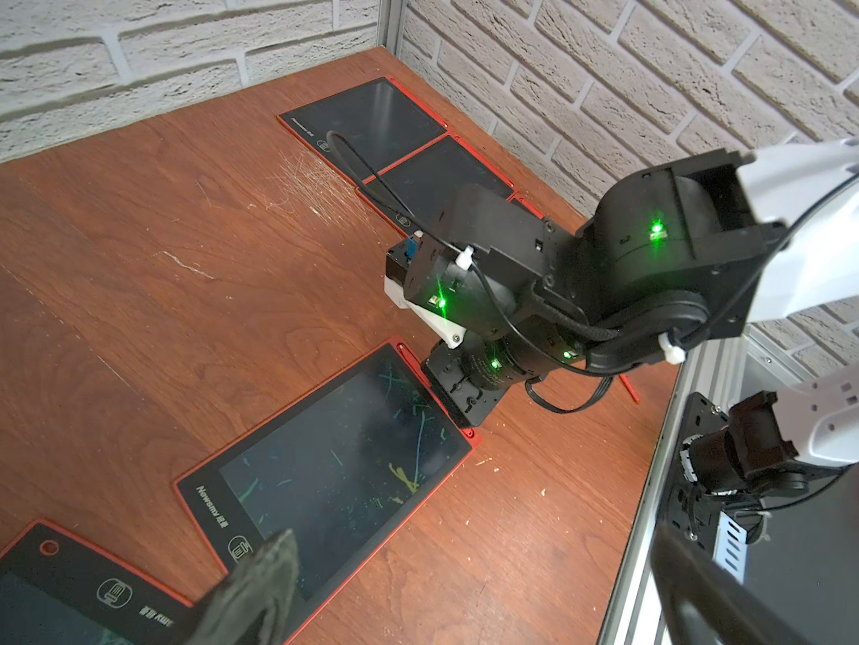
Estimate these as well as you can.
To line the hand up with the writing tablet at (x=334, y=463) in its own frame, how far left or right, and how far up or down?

Left 12.8cm; down 15.5cm

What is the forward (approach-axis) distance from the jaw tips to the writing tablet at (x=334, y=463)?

17.6cm

